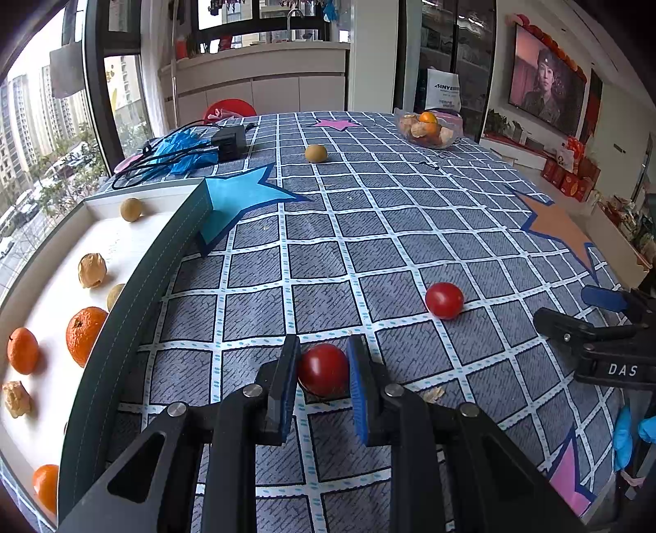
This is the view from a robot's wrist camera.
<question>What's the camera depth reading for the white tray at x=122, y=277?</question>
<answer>That's 156 mm.</answer>
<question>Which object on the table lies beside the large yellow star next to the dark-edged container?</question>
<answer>That star is blue, not yellow.</answer>
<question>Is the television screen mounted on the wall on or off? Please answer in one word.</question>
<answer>On</answer>
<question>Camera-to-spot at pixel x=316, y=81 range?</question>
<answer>Its depth is about 1163 mm.</answer>
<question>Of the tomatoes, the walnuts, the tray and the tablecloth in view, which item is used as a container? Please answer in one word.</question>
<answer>Tray</answer>
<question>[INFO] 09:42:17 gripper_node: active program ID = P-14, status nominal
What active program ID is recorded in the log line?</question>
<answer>The active program ID is P-14.</answer>
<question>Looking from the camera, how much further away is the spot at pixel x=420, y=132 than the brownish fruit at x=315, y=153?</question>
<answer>It's 66 mm farther away.</answer>
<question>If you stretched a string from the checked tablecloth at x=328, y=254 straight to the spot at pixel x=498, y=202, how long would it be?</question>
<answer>240 mm</answer>
